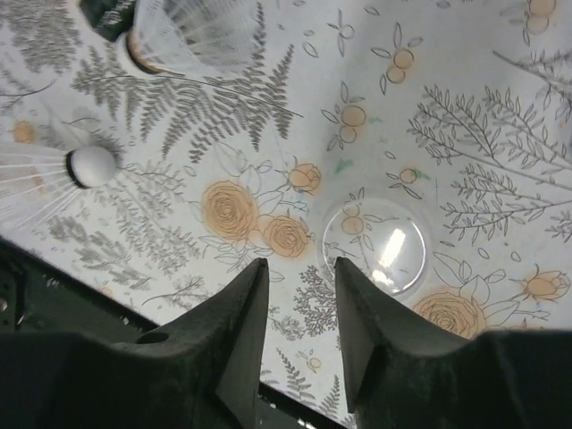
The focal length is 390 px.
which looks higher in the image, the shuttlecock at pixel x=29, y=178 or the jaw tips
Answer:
the shuttlecock at pixel x=29, y=178
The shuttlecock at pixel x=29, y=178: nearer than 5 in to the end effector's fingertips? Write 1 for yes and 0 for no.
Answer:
0
